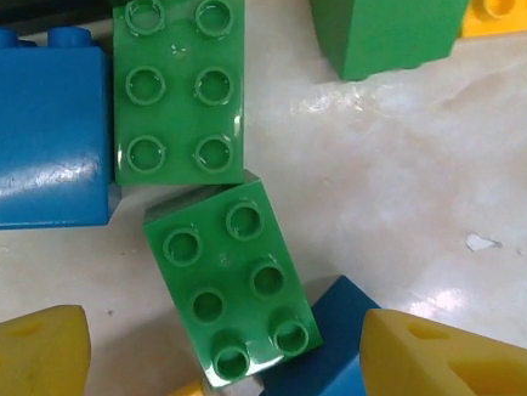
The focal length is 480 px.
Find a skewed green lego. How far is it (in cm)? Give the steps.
Position in the image: (230, 281)
Opposite edges: (174, 301), (289, 255)
Size in the image = √((289 − 174)² + (301 − 255)²) = 124 px
Real size ≈ 3.1 cm
Depth = focal length × real size ÷ size in the image = 480 × 3.1 ÷ 124 = 12.0 cm
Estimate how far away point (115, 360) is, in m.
0.138
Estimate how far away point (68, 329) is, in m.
0.082
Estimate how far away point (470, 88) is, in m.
0.143
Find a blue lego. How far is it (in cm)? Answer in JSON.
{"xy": [321, 385], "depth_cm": 11.6}
